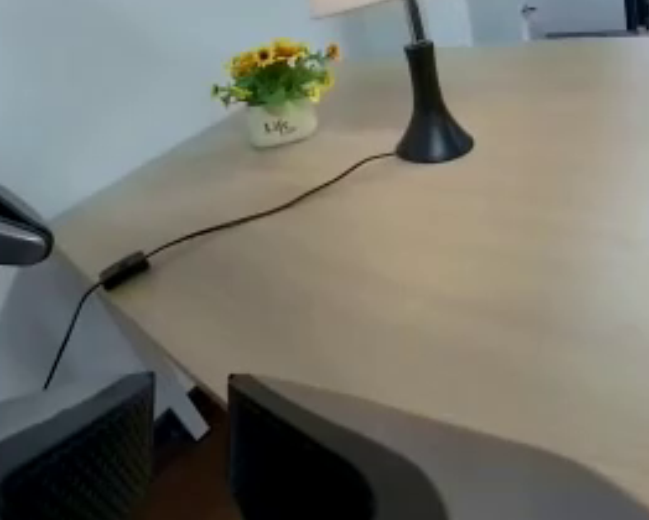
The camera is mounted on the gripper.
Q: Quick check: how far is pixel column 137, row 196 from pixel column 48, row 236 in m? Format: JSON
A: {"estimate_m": 0.409}
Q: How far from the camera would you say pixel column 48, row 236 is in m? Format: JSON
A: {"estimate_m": 0.219}
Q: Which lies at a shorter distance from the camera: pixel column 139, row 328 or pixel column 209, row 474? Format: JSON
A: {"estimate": "pixel column 139, row 328"}
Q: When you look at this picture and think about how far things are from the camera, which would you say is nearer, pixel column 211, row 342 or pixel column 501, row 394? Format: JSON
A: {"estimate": "pixel column 501, row 394"}
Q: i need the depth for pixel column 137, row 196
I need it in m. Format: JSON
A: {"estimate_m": 0.595}
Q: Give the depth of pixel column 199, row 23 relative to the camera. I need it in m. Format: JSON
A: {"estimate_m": 0.764}
